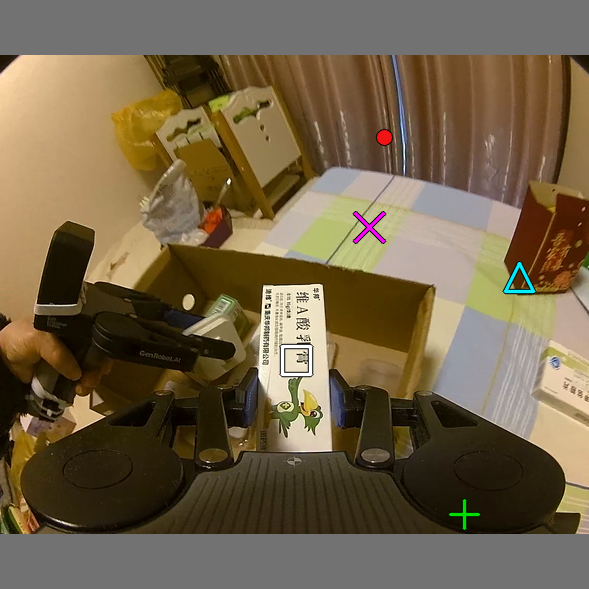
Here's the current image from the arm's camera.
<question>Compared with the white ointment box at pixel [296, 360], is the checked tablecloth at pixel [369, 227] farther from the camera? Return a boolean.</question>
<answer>true</answer>
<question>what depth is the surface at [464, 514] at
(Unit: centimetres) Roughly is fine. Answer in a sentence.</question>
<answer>The depth of the surface at [464, 514] is 3 cm.</answer>
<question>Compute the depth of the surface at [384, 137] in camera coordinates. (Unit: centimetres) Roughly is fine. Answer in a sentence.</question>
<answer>The distance from the camera to the surface at [384, 137] comes out to 121 cm.</answer>
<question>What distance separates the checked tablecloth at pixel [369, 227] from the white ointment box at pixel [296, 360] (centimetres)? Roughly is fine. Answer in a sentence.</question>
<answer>The distance from the checked tablecloth at pixel [369, 227] to the white ointment box at pixel [296, 360] is 37 cm.</answer>
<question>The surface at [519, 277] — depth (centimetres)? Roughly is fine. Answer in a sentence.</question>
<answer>Relative to the camera, the surface at [519, 277] sits at a depth of 29 cm.</answer>
